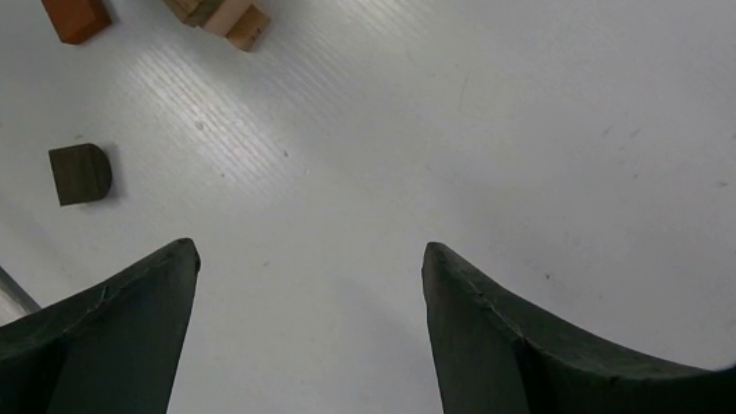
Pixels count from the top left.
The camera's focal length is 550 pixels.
- In the image, does the dark block at (81, 168) appear up or down from the reddish-orange wooden cube at (76, 11)?
- Down.
- Is the width of the dark block at (81, 168) larger than 0.8 in?
- Yes.
- right or left: to end up in the horizontal centre of the frame, which way does the dark block at (81, 168) move?
- Right.
